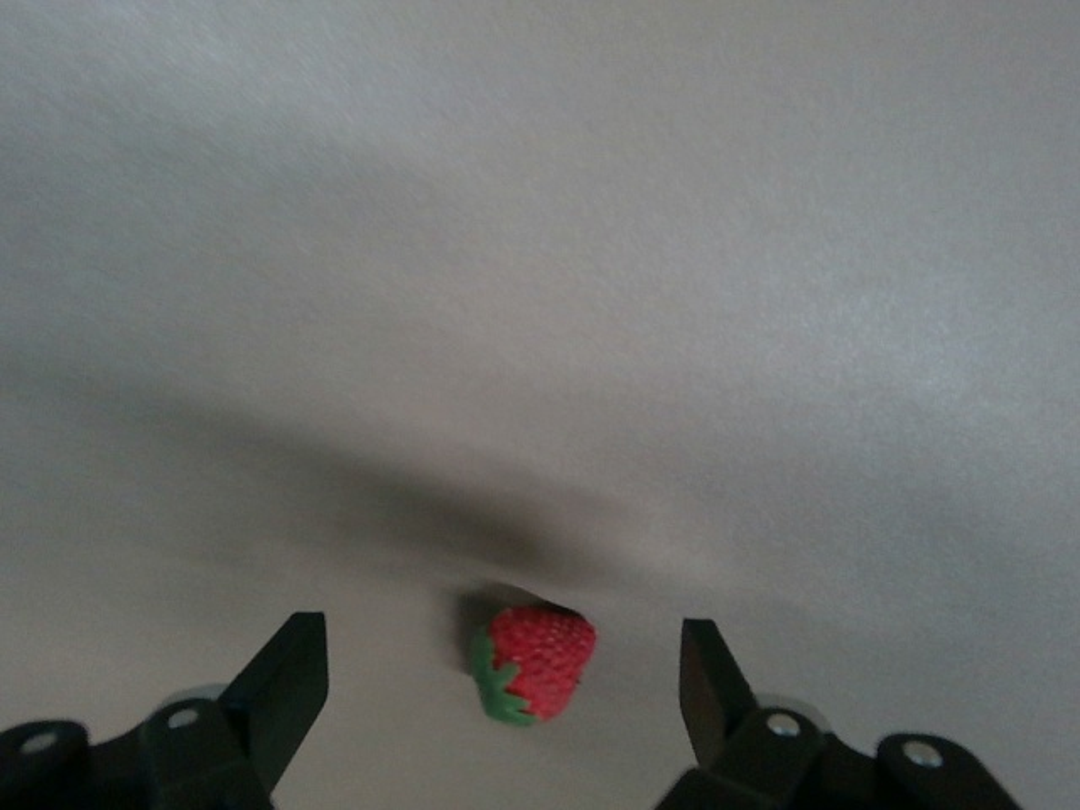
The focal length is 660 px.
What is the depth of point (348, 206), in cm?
16.7
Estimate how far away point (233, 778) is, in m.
0.085
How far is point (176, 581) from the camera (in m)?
0.190
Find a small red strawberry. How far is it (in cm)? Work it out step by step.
Pixel: (534, 650)
Edges: (508, 721), (546, 605)
Size in the image = √((546 - 508)² + (721 - 605)²) = 122 px
True size ≈ 3.1 cm
Distance = focal length × true size / size in the image = 660 × 3.1 / 122 = 16.8 cm
